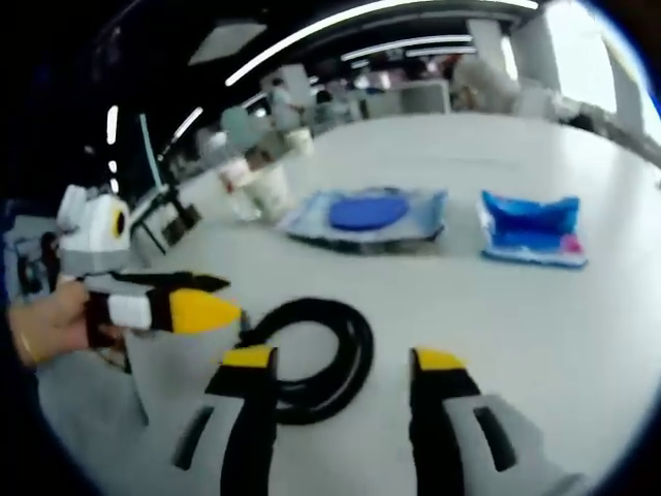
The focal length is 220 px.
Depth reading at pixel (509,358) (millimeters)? 101 millimetres
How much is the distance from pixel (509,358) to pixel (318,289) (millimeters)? 174 millimetres
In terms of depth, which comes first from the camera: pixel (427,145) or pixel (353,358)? pixel (353,358)
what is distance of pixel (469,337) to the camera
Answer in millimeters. 125 millimetres
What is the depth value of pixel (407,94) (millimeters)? 1287 millimetres
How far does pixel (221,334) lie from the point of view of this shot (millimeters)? 198 millimetres
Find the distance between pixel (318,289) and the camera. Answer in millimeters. 207 millimetres
